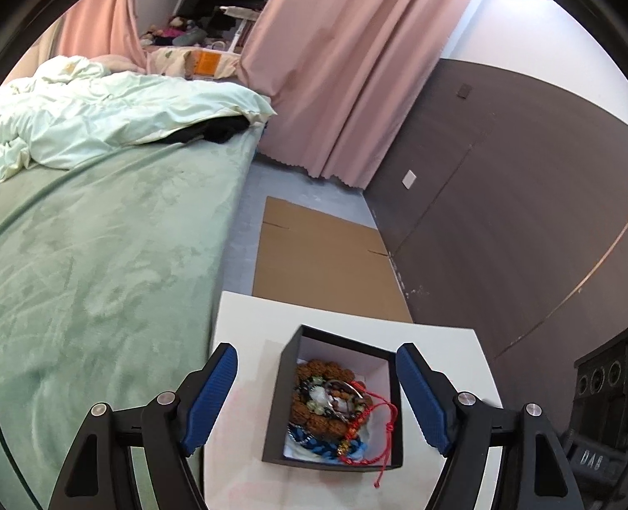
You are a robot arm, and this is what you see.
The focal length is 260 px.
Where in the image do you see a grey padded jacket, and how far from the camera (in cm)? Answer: I can't see the grey padded jacket here.
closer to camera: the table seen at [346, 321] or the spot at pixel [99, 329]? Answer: Between the table seen at [346, 321] and the spot at pixel [99, 329], the one more in the foreground is the spot at pixel [99, 329].
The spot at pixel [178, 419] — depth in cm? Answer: Looking through the camera, the spot at pixel [178, 419] is about 6.1 centimetres away.
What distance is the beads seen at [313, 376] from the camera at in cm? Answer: From the viewpoint of this photo, the beads seen at [313, 376] is 22.9 centimetres away.
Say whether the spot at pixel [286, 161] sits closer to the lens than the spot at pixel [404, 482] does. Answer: nope
